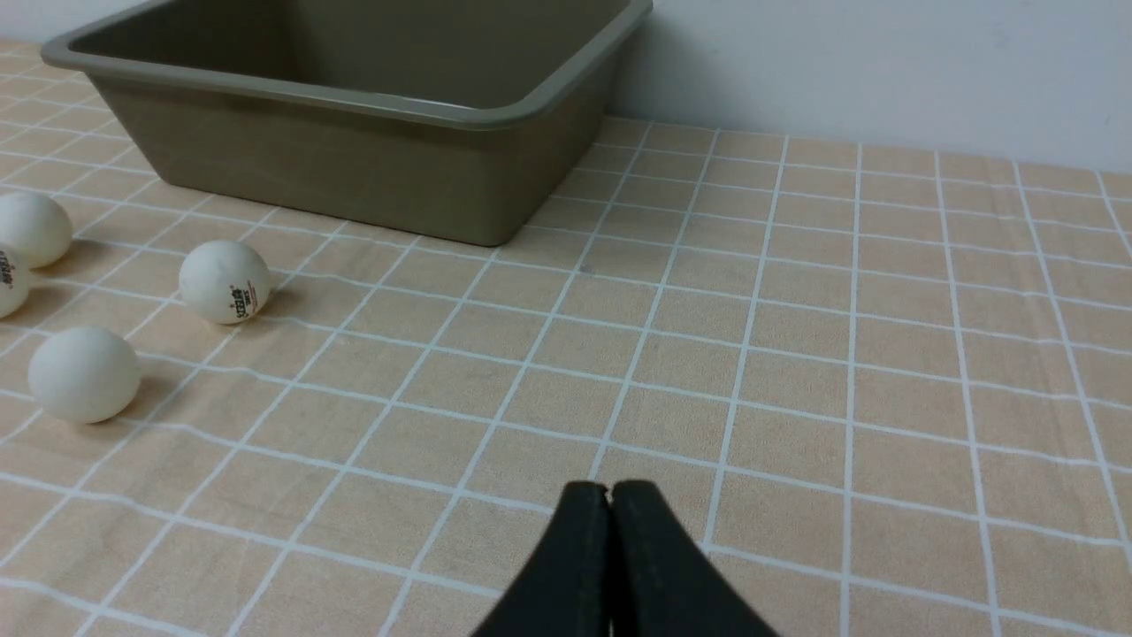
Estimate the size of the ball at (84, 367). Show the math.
Actual size ~ 4.0 cm
Edge pixels: (84, 326), (84, 424)
Size in the image = 424 - 326 = 98 px
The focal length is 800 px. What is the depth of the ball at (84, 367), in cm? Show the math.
Distance = focal length * actual size / size in the image = 800 * 4.0 / 98 = 32.7 cm
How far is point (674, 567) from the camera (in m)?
0.089
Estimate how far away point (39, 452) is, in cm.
32.7
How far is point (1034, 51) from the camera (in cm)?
48.7
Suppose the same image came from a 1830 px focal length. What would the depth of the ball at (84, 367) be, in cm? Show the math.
Distance = focal length * actual size / size in the image = 1830 * 4.0 / 98 = 74.7 cm
